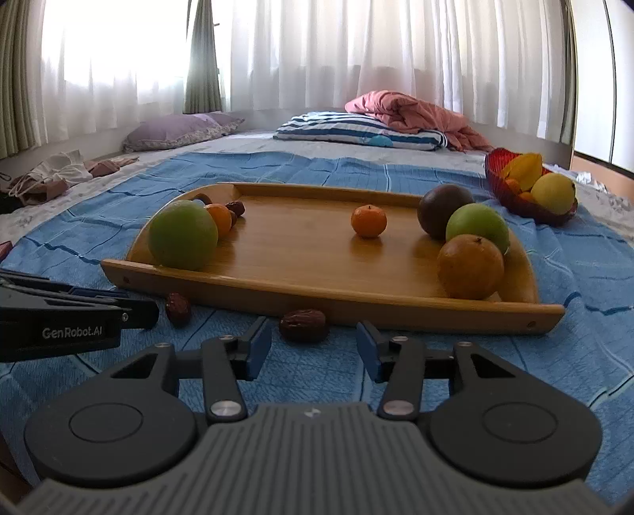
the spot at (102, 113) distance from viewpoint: 0.977 meters.
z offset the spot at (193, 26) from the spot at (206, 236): 1.061 meters.
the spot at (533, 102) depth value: 1.233 meters.
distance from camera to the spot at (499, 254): 0.189 meters.
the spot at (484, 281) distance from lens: 0.186 meters.
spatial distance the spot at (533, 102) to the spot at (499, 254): 1.811 meters.
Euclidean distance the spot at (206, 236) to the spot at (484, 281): 0.212 meters.
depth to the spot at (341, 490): 0.035 meters.
